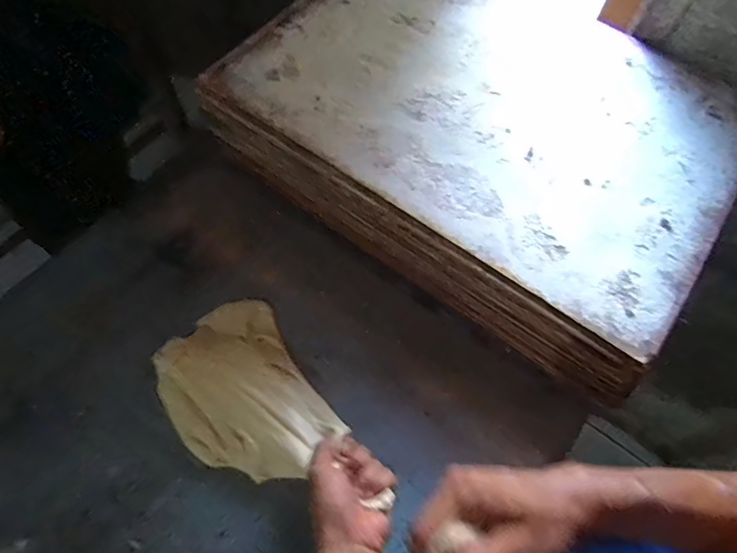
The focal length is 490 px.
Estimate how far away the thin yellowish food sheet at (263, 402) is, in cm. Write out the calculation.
Edges: (201, 316), (306, 478)
True size ≈ 20.9 cm
Size in the image = √((306 - 201)² + (478 - 316)²) = 193 px
Depth = focal length · true size / size in the image = 490 · 20.9 / 193 = 53.1 cm
